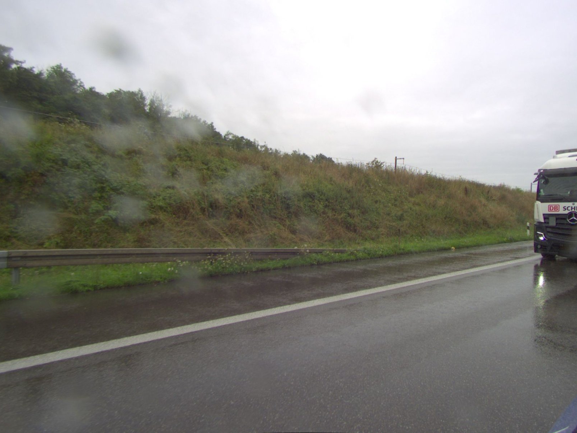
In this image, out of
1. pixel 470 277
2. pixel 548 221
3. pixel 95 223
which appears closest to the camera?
pixel 470 277

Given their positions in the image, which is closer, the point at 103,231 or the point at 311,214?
the point at 103,231

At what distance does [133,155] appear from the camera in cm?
1556

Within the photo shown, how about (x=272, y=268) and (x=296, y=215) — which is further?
(x=296, y=215)

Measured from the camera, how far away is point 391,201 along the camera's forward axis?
2235cm

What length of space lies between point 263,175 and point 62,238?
9.75 metres

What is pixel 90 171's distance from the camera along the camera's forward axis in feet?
41.0

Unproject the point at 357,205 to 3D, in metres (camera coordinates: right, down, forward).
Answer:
(3.80, -0.58, 19.33)

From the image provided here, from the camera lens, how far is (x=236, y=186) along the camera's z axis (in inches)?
623

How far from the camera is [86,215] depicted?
36.1 ft

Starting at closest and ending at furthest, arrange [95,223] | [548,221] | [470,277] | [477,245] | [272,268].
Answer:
[470,277] < [272,268] < [95,223] < [548,221] < [477,245]

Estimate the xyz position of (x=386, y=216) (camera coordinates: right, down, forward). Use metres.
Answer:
(5.48, -0.01, 19.83)

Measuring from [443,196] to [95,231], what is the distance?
982 inches

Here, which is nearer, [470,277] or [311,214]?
[470,277]

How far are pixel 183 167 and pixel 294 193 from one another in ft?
17.0

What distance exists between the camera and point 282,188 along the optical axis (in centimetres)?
1745

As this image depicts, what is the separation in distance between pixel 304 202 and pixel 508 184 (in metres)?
35.0

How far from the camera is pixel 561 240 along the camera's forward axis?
11.4 metres

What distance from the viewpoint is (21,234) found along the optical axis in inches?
383

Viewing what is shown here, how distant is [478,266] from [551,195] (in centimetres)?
436

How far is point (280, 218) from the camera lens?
1575 centimetres

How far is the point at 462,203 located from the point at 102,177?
81.8ft

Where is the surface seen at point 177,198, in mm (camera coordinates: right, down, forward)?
(-4037, -612, 13262)
